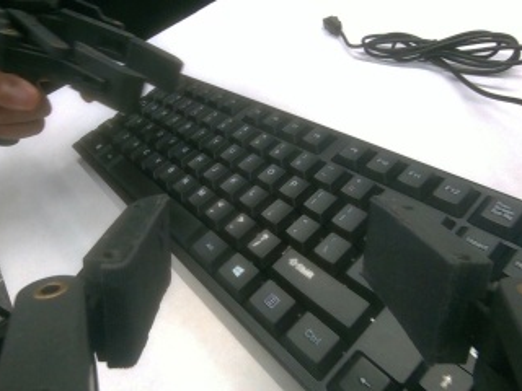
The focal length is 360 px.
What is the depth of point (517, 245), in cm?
14.9
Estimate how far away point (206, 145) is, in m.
0.252
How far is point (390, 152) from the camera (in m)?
0.201
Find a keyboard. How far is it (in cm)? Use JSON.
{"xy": [271, 180], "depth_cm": 21.1}
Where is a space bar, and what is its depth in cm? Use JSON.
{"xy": [322, 290], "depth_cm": 15.5}
